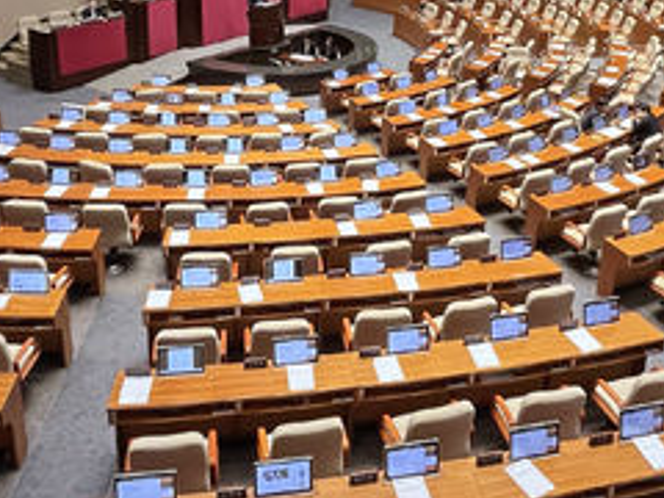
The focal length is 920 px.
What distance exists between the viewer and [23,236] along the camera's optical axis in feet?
32.0

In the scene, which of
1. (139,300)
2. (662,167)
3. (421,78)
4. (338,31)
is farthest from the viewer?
(338,31)

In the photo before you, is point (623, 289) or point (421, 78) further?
point (421, 78)

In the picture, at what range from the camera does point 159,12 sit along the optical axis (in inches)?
769

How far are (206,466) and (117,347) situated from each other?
125 inches

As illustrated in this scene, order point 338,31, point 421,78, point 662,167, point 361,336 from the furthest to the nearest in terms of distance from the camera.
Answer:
point 338,31
point 421,78
point 662,167
point 361,336

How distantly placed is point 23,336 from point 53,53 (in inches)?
419

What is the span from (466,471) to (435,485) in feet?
0.80

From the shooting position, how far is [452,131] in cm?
1339

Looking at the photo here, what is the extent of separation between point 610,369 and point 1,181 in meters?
7.89

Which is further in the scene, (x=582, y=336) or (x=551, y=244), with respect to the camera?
(x=551, y=244)

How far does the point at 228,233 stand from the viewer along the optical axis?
9783 mm

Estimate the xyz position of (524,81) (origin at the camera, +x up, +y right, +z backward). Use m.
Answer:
(3.04, 3.51, -16.58)

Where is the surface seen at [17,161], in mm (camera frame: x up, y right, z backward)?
(1103, -3929, -11847)

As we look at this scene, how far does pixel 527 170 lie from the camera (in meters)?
12.2

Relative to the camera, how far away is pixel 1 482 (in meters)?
7.00

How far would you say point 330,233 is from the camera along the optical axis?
32.1ft

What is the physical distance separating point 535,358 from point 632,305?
10.1 feet

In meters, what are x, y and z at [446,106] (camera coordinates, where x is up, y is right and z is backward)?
(2.31, 1.89, -14.88)

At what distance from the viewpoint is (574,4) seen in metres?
22.9

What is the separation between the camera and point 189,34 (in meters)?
20.5

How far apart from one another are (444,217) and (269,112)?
5883mm

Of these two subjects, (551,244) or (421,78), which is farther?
(421,78)
